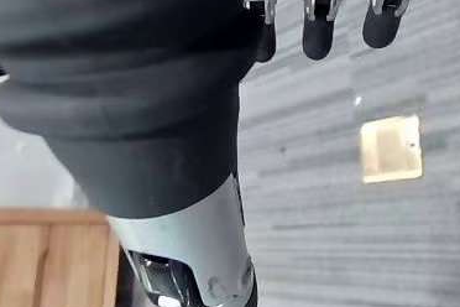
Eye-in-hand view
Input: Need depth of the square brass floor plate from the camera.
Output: That's 0.725 m.
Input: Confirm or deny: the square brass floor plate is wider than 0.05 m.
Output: yes
